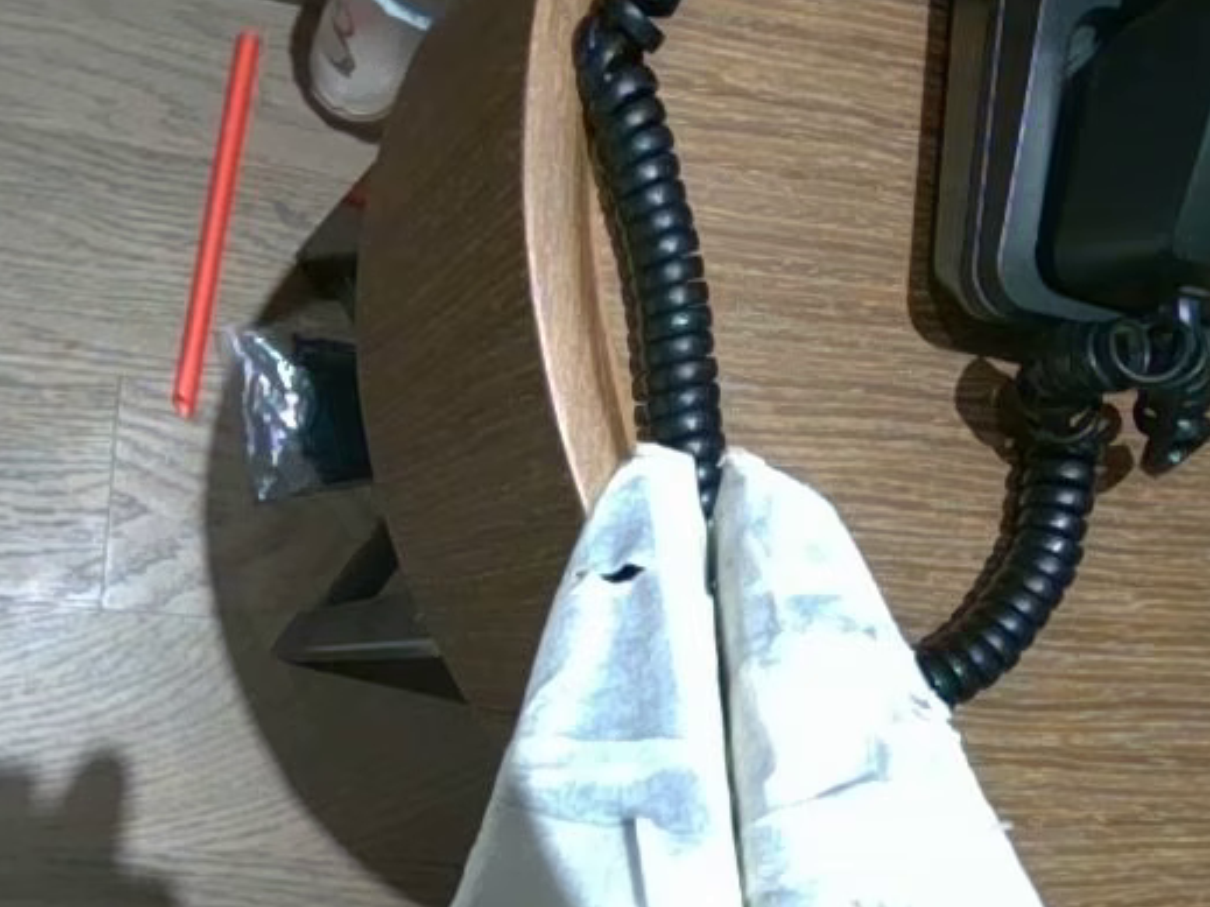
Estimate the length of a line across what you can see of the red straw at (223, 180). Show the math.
Real size ≈ 24.1 cm
Edge pixels: (180, 413), (251, 30)
Apparent size = √((251 − 180)² + (413 − 30)²) = 390 px
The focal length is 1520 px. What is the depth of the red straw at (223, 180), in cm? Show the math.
Depth = focal length × real size / apparent size = 1520 × 24.1 / 390 = 93.9 cm
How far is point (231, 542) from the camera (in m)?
0.90
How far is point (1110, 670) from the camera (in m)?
0.37
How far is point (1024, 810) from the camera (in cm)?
35.9
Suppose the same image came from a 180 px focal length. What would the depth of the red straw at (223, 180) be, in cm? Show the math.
Depth = focal length × real size / apparent size = 180 × 24.1 / 390 = 11.1 cm
